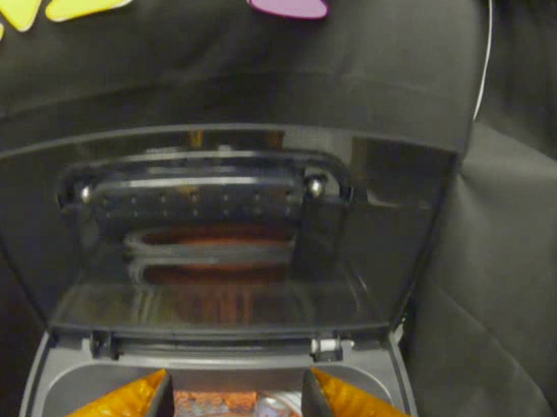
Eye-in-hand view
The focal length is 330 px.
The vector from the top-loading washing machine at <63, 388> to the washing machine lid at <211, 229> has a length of 0.25 m.
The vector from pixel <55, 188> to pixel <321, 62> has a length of 0.54 m.
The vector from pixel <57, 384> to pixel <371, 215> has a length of 0.34 m.
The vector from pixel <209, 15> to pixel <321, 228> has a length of 0.48 m.
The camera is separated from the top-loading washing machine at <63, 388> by 0.22 m.
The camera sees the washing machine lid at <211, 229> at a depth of 0.21 m.
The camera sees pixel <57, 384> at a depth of 0.22 m.
